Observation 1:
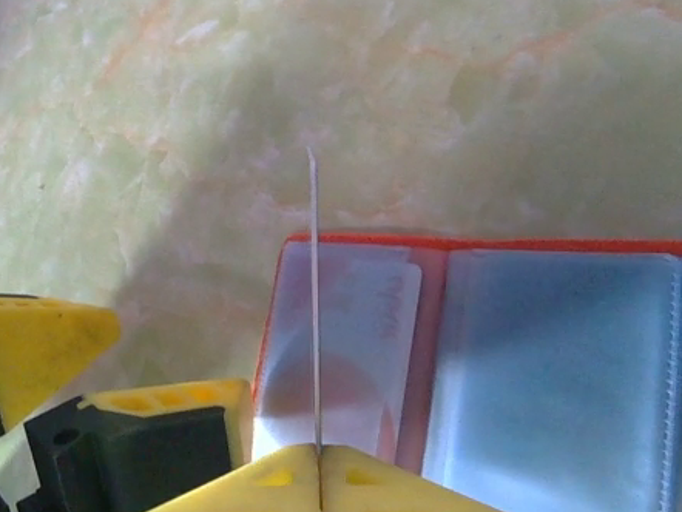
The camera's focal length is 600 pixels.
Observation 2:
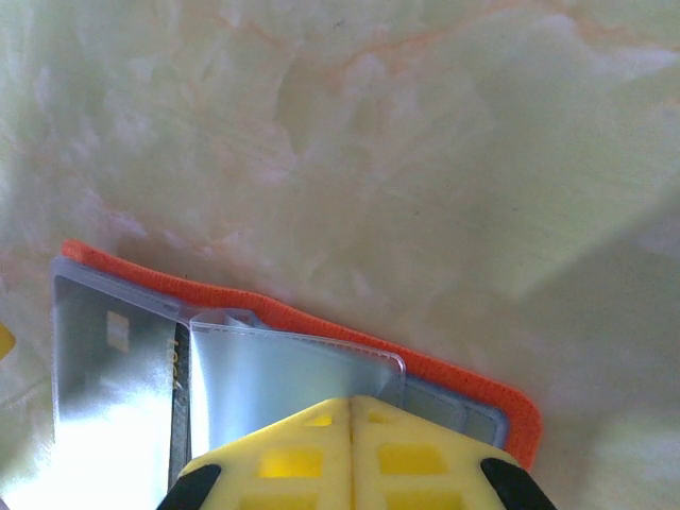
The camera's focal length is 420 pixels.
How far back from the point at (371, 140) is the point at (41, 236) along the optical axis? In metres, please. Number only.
0.072
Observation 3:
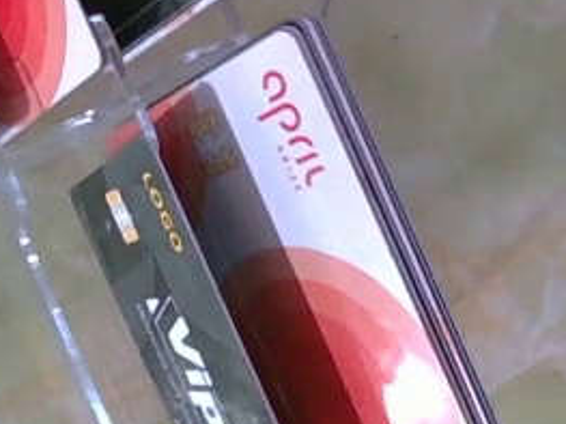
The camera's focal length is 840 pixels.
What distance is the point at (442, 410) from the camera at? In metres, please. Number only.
0.138
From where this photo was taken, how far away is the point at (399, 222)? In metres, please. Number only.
0.134
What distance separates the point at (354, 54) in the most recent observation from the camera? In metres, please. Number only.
0.255
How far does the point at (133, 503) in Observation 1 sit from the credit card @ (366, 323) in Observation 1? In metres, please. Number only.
0.082
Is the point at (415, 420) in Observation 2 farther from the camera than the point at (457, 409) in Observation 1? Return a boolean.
false
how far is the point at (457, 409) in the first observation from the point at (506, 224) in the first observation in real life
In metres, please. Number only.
0.056
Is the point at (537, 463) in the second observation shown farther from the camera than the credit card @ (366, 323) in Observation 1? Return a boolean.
false
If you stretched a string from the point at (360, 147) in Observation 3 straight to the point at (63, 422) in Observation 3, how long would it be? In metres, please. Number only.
0.136
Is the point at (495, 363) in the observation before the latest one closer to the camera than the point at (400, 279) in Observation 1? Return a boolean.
true
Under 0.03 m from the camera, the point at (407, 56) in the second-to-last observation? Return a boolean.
false
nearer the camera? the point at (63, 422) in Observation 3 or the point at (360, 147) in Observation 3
point at (360, 147) in Observation 3
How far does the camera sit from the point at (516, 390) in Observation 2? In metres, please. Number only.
0.082
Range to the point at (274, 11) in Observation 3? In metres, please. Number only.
0.250
